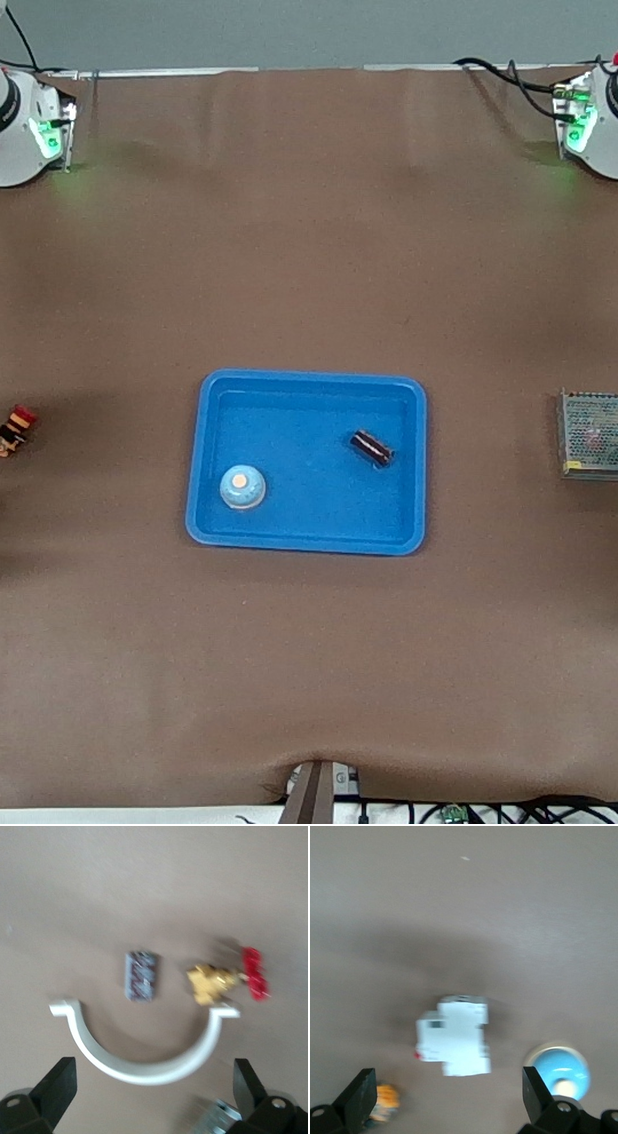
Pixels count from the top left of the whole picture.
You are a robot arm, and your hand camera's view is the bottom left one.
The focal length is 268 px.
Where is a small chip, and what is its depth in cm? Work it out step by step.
Position in the image: (142, 975)
Endpoints: (140, 1001), (141, 951)
Span in pixels = √((141 − 140)² + (1001 − 951)²) = 50 px
Actual span ≈ 5.1 cm
Distance from the camera = focal length × actual span ÷ span in pixels = 268 × 5.1 ÷ 50 = 27.3 cm
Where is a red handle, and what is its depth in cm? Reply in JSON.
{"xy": [255, 973], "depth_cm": 24.1}
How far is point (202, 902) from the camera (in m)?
0.267
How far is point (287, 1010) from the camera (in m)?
0.286
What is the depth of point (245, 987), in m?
0.283
